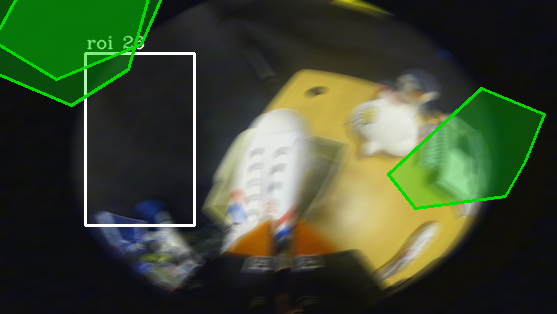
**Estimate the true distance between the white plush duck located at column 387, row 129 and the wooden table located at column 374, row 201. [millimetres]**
212

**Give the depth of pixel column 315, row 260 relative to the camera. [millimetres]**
63

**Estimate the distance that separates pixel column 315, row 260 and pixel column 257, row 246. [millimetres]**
44

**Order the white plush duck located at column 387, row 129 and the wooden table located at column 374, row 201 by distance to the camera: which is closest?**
white plush duck

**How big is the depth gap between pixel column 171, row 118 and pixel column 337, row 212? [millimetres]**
181

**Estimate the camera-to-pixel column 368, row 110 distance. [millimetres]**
297

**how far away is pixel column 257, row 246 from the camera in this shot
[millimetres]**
85

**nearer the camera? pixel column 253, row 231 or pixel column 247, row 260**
pixel column 247, row 260

